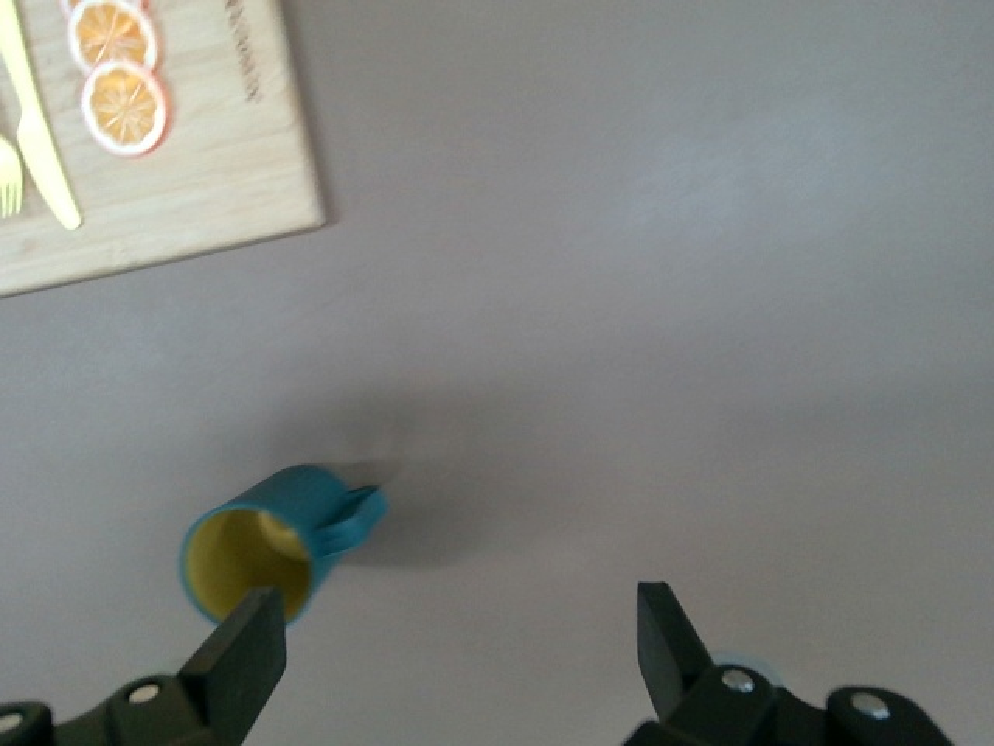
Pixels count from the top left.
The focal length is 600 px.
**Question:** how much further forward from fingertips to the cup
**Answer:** 247 mm.

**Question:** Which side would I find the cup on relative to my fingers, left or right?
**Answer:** Left.

